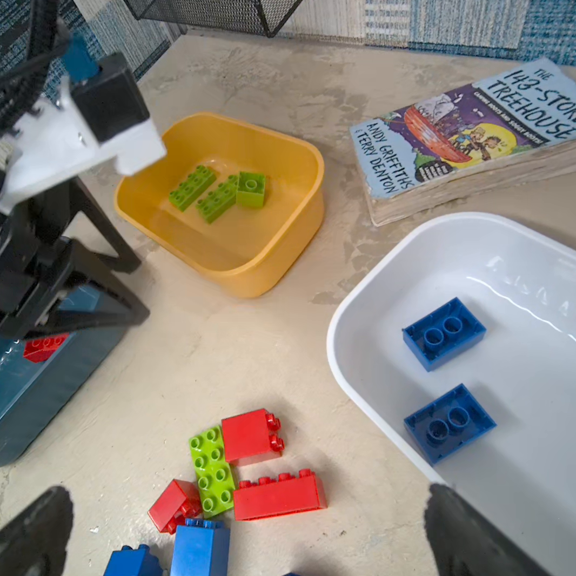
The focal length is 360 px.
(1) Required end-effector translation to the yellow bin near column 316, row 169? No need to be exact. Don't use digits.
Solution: six centimetres to the right, four centimetres up, thirty-two centimetres forward
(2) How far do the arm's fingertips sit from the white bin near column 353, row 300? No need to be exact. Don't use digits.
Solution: twenty-one centimetres
